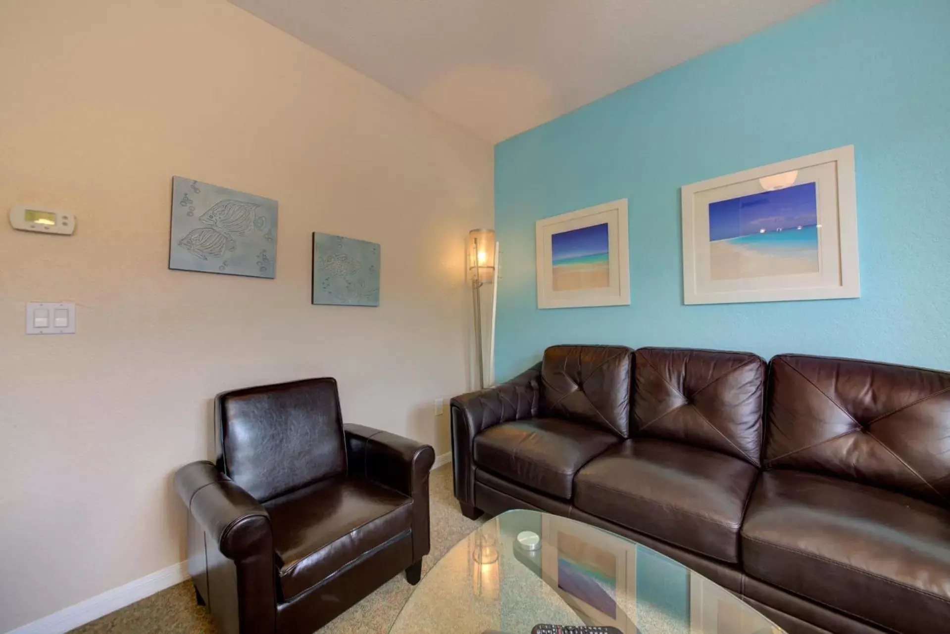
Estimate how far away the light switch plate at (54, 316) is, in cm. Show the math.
Endpoints: (26, 318), (75, 318)
True size ≈ 18.2 cm
Size in the image = 75 − 26 = 49 px
Focal length ≈ 350 px
Depth = focal length × true size / size in the image = 350 × 18.2 / 49 = 130.0 cm
